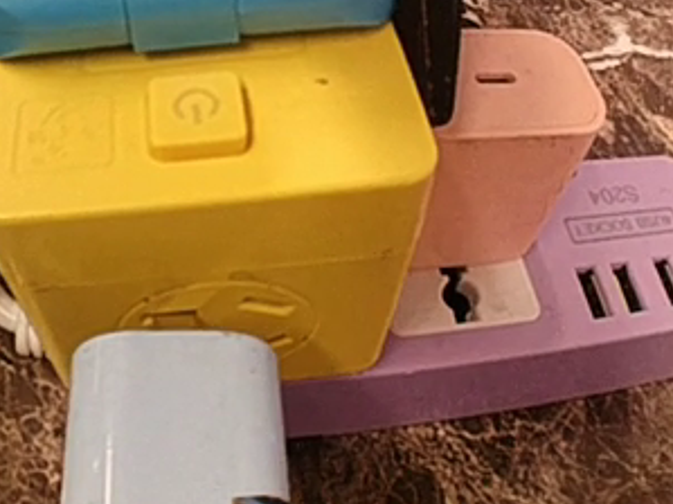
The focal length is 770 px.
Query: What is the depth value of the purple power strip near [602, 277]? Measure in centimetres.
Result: ~16.7 centimetres
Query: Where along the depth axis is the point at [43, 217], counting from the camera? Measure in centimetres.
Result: ~8.6 centimetres
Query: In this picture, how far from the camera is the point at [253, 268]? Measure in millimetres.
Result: ~101 millimetres
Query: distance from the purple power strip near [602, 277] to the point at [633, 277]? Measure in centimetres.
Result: ~0.9 centimetres
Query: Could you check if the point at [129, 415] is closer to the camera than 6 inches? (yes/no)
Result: Yes
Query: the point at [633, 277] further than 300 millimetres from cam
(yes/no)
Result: No
